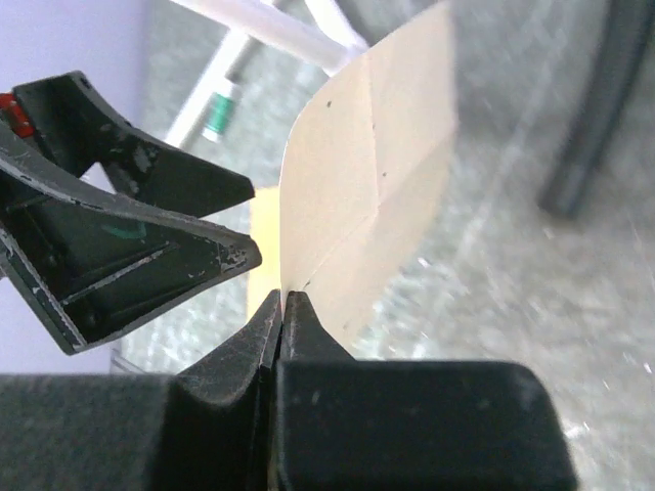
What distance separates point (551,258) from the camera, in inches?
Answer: 11.9
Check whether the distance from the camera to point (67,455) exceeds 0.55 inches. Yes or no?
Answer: Yes.
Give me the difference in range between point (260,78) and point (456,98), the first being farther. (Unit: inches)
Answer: 7.4
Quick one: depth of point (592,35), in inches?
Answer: 11.5
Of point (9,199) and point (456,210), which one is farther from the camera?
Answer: point (456,210)
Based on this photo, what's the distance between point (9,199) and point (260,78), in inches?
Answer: 17.4
